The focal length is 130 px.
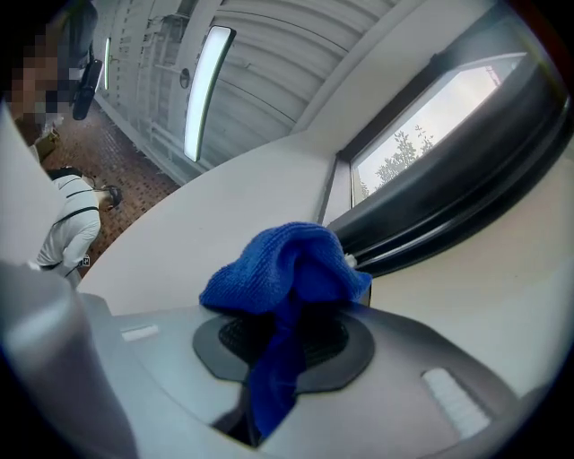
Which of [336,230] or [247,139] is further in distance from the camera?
[247,139]

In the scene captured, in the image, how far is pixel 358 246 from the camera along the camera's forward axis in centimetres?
18.1

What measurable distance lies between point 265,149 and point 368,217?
40.9 centimetres

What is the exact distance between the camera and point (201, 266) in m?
0.174

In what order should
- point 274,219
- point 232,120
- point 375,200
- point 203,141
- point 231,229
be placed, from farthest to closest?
1. point 203,141
2. point 232,120
3. point 274,219
4. point 231,229
5. point 375,200

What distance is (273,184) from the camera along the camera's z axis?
0.350 m

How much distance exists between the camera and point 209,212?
22.3cm

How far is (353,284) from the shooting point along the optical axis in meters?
0.077

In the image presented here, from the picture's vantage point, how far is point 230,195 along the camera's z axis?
26.2 cm

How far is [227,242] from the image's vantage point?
0.214m

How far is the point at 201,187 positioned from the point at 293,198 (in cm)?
22.5

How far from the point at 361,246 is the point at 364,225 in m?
0.034

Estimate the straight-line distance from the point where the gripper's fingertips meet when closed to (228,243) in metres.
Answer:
0.143

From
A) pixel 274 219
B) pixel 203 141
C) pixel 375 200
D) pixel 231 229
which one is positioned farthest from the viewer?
pixel 203 141

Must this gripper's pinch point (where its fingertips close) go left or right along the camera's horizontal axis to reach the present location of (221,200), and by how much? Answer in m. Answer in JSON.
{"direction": "left", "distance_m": 0.123}

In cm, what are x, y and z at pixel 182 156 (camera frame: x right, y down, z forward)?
(-135.0, -88.5, 136.4)

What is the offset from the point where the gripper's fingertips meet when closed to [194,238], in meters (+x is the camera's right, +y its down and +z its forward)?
(-0.140, -0.031, 0.081)

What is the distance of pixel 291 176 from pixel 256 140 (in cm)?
116.4

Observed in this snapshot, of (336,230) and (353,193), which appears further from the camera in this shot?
(353,193)

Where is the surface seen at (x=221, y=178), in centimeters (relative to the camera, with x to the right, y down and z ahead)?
(-14.5, -10.3, 27.3)

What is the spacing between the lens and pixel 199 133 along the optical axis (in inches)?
37.94

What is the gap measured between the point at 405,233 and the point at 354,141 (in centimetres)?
91.4

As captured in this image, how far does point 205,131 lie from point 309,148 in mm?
1538

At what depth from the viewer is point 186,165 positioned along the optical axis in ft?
5.129

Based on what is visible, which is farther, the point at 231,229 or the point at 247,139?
the point at 247,139

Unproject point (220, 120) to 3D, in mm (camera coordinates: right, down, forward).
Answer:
(-758, -1179, 1199)

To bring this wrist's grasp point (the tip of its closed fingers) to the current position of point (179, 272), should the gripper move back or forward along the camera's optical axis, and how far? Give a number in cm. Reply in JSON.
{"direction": "forward", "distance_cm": 4.8}
